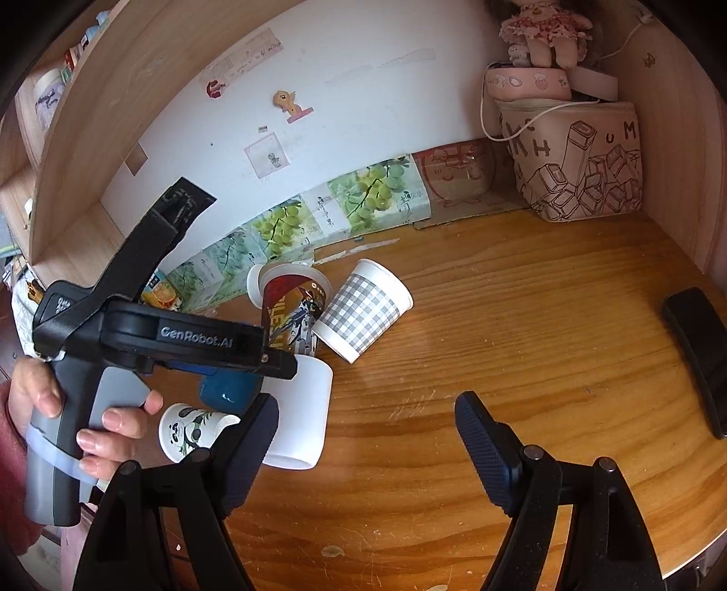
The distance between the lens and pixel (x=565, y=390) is 17.2 centimeters.
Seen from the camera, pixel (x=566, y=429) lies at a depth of 15.3 centimeters.
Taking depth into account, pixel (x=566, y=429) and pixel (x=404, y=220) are 39.8 centimeters apart.
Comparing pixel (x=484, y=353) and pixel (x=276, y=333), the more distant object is pixel (x=276, y=333).
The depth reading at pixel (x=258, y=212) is 51.3 centimeters.
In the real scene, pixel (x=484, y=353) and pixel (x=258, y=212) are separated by 49.9 centimeters, point to point.
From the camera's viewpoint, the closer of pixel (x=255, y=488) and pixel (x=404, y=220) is pixel (x=255, y=488).
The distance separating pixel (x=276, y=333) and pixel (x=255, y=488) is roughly 15.7 centimeters.
